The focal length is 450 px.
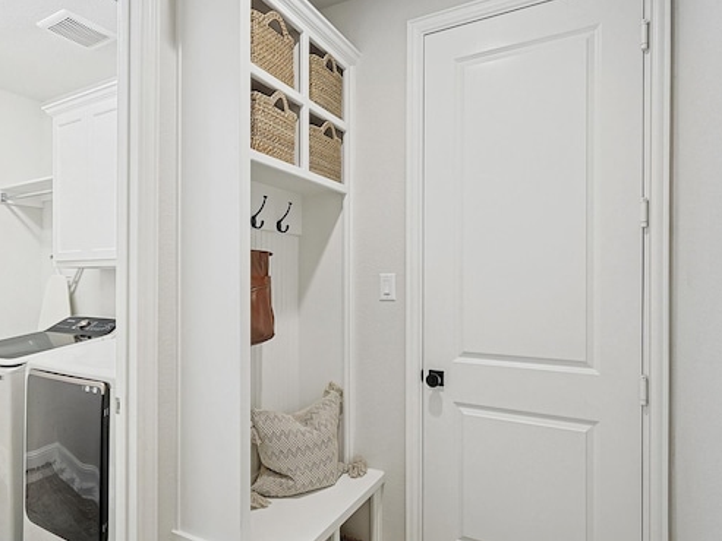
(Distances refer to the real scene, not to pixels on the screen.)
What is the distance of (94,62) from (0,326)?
1865 mm

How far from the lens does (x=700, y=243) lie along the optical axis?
1.19m

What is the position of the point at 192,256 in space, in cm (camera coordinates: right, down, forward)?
(-55, -4, 145)

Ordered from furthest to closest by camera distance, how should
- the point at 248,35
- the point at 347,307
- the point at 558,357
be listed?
the point at 347,307
the point at 558,357
the point at 248,35

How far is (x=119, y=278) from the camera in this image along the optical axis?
55.0 inches

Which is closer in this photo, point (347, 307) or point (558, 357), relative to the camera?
point (558, 357)

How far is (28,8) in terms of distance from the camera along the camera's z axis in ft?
6.76

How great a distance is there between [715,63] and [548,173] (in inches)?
24.5

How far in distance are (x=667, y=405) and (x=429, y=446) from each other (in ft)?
2.77

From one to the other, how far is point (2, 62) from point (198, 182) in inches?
85.4

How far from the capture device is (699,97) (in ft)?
4.01

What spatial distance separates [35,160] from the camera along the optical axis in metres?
3.18

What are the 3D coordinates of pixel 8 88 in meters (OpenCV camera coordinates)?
(-2.38, -1.23, 2.99)

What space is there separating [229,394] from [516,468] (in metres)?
1.11

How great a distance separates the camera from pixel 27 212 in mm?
3135

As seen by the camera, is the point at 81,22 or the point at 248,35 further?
the point at 81,22

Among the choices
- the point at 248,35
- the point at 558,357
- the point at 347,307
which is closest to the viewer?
the point at 248,35

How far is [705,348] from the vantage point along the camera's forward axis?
1143 mm

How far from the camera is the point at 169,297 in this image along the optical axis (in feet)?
4.79

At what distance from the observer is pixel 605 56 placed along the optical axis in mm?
1601

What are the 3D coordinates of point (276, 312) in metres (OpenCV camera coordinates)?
(-0.38, 0.19, 1.98)

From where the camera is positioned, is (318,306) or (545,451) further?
(318,306)

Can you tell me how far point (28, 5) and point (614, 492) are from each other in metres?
3.13
